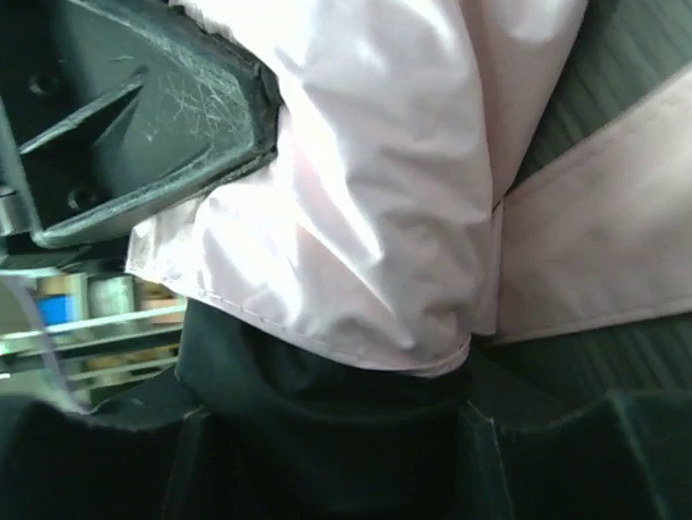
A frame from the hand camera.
Where along the depth axis is the narrow pink strap located at (643, 223), counting from the camera? Tell me briefly.
Answer: Roughly 7.0 centimetres.
Does the gap between the lens and the spot at pixel (298, 364) exceed 5 centimetres? Reply YES or NO.
Answer: YES
distance from the narrow pink strap located at (643, 223) to the spot at pixel (605, 362)? Tell me briefly.
Answer: ~2.5 centimetres
I wonder if the spot at pixel (82, 71) is further away from the camera than the spot at pixel (326, 343). Reply YES or NO.
Answer: YES
please estimate depth for the spot at pixel (605, 362)
Tell me briefly.
Answer: It's 8.3 centimetres away.
